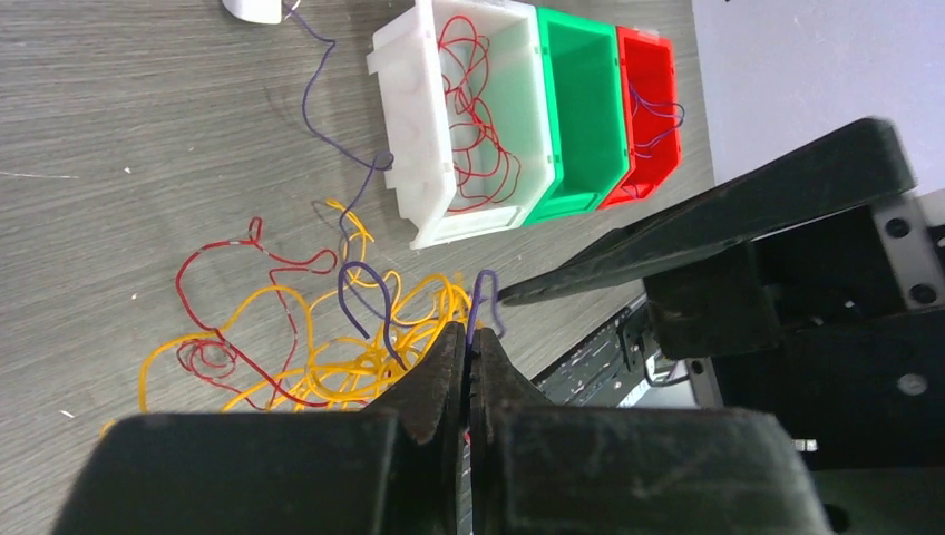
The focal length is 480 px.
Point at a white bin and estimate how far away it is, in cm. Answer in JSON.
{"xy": [405, 58], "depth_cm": 34.2}
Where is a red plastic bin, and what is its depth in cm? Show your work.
Pixel: (648, 67)
Edges: (638, 199), (655, 35)
Apparent size = √((655 - 638)² + (199 - 35)²) = 165 px
True size ≈ 17.8 cm
Distance from the camera = focal length · true size / apparent size = 480 · 17.8 / 165 = 51.8 cm
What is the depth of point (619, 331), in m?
0.622
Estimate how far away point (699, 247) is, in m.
0.151
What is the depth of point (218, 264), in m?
0.308
